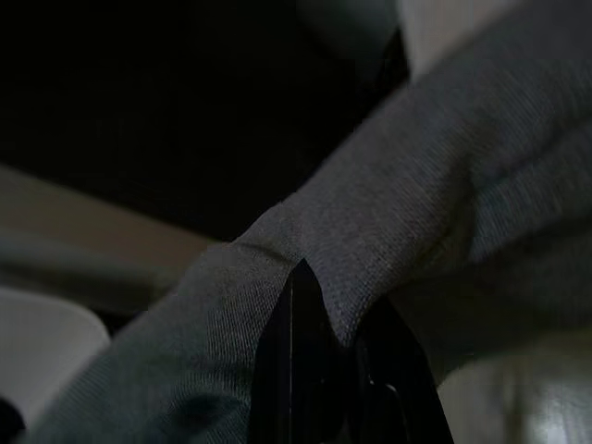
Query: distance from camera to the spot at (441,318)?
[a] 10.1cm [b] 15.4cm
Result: [a]
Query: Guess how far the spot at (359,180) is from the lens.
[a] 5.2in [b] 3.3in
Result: [b]
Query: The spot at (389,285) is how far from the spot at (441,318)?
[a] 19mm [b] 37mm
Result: [b]
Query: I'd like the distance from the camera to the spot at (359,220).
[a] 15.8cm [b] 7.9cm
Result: [b]
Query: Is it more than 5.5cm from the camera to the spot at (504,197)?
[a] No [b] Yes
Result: [b]
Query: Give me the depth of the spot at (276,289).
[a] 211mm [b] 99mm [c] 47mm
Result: [b]
